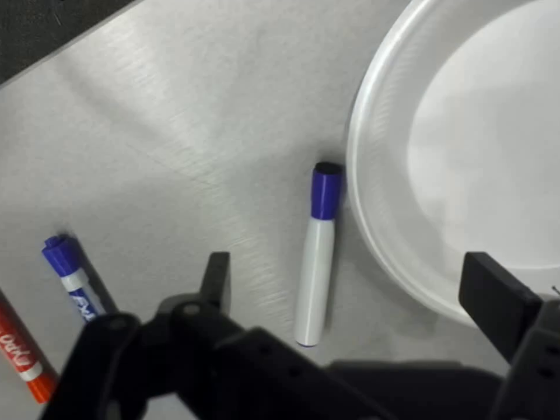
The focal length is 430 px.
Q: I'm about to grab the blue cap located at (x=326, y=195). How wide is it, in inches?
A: 0.7 inches
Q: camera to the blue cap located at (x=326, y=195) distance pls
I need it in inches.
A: 9.9 inches
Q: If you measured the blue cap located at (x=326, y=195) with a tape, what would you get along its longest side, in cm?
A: 3.4 centimeters
